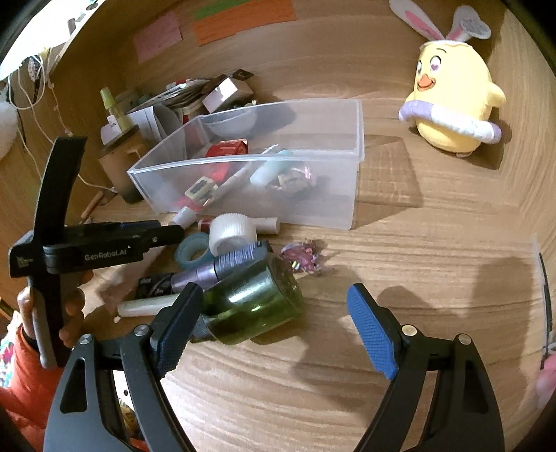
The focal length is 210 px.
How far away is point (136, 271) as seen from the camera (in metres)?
0.20

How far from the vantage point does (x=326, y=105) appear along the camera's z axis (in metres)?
0.23

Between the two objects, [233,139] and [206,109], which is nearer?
[233,139]

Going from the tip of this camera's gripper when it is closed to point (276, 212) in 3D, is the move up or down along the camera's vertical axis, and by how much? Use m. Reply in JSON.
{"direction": "up", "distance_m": 0.053}

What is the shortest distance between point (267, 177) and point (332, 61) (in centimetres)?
30.6

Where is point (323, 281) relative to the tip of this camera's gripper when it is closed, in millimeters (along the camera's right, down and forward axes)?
(35, 1, 24)

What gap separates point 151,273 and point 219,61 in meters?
0.41

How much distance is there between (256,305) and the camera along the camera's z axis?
110 millimetres

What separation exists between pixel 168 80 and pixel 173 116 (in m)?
0.17

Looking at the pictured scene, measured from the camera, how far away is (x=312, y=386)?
10.3 centimetres

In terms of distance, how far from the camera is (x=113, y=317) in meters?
0.17

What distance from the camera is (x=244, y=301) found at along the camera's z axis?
0.11 m

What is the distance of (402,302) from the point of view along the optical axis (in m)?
0.12

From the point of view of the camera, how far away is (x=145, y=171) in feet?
0.66

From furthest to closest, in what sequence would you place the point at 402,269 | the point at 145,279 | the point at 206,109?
the point at 206,109 → the point at 145,279 → the point at 402,269

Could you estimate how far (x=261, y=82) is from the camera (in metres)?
0.35

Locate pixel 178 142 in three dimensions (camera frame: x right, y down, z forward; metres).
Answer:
(-0.142, -0.131, 0.279)

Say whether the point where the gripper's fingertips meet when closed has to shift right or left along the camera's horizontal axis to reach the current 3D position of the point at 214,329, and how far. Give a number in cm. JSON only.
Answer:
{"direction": "left", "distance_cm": 3.5}

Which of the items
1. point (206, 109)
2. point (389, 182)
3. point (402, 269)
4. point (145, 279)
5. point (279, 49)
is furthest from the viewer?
point (206, 109)

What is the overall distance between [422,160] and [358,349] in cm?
25.2

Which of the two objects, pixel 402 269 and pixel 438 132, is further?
pixel 438 132

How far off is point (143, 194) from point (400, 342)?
29.2 centimetres

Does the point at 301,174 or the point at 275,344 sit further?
the point at 301,174

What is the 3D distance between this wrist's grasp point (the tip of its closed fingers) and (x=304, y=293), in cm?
3.1

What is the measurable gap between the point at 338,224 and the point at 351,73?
1.012 ft

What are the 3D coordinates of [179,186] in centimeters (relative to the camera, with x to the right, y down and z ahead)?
(-9.8, -4.7, 20.6)

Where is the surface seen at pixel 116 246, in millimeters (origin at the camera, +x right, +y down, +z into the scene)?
(-113, 12, 124)
